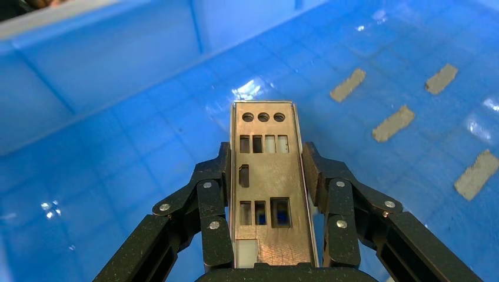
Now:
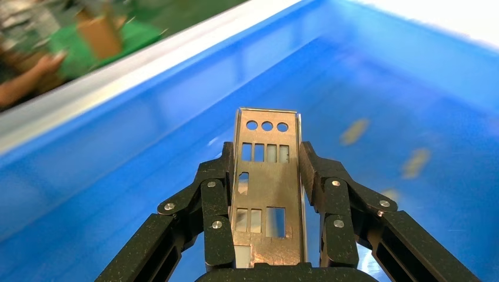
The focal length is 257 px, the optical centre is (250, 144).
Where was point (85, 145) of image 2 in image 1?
[107, 52]
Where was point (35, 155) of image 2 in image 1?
[46, 49]
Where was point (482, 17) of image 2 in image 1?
out of view
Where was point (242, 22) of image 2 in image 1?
out of view
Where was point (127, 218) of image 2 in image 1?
[149, 146]
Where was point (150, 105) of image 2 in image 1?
[187, 15]
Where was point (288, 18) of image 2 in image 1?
out of view
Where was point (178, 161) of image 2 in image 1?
[213, 92]
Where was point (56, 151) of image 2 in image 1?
[72, 51]
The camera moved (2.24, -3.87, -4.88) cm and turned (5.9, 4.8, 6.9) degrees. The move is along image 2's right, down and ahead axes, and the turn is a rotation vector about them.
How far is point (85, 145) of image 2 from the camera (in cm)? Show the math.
Same point in image 1: (107, 52)
Lens distortion: small
Corrected for the turn = (107, 52) rotated by (-5.9, -4.8, -6.9) degrees = (73, 96)
Shift in y = 96 − 145 = -49 px
Pixels from centre = 96 − 144 = -48 px
Depth = (focal length × move down − pixels from centre × move ahead) / shift = (257 × (-3.87) − (-48) × (-4.88)) / (-49) = (-994.59 − 234.24) / (-49) = -1228.83 / (-49) = 25.1 cm
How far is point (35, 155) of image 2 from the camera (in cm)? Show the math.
Same point in image 1: (46, 49)
Lens distortion: small
Corrected for the turn = (46, 49) rotated by (-5.9, -4.8, -6.9) degrees = (6, 99)
Shift in y = 99 − 155 = -56 px
Pixels from centre = 99 − 144 = -45 px
Depth = (focal length × move down − pixels from centre × move ahead) / shift = (257 × (-3.87) − (-45) × (-4.88)) / (-56) = (-994.59 − 219.6) / (-56) = -1214.19 / (-56) = 21.7 cm
